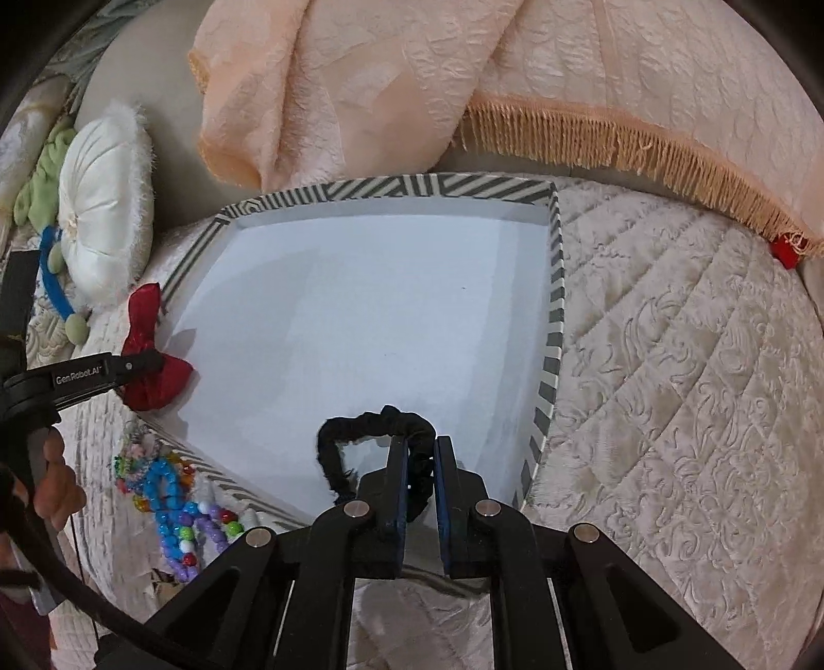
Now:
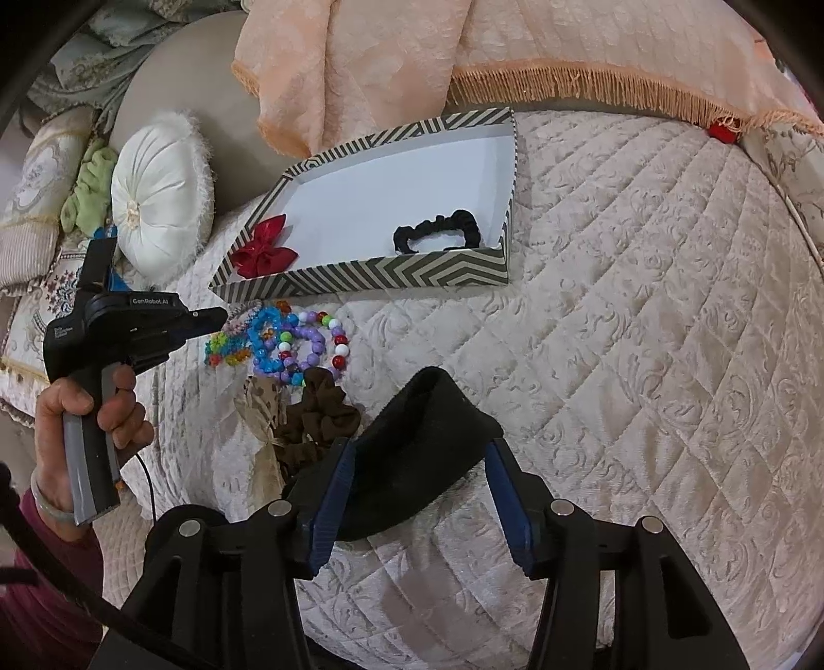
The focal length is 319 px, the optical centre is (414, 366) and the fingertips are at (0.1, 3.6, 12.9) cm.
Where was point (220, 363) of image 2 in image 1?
[129, 496]
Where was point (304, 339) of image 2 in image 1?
[209, 535]
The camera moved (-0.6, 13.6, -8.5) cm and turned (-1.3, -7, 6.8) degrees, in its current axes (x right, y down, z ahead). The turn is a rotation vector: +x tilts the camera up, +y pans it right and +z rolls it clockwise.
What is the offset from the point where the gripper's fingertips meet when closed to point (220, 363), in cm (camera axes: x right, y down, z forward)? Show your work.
In image 1: (129, 496)
Lens distortion: too large to triangulate
Depth by eye ≈ 29.1 cm
Right of the camera ≈ -20.4 cm
Down from the camera ≈ -0.3 cm
Offset = (right, down, depth) - fingertips = (-20.4, -0.3, 29.1) - (0.1, 3.6, 12.9) = (-20.5, -3.9, 16.2) cm
Would the fingertips close on that exact spot? no
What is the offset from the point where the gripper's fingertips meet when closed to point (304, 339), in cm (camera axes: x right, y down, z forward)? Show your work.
In image 1: (209, 535)
Lens distortion: too large to triangulate
Depth by eye ≈ 25.0 cm
Right of the camera ≈ -9.0 cm
Down from the camera ≈ -2.2 cm
Offset = (right, down, depth) - fingertips = (-9.0, -2.2, 25.0) - (0.1, 3.6, 12.9) = (-9.1, -5.8, 12.1) cm
Would the fingertips close on that exact spot? no
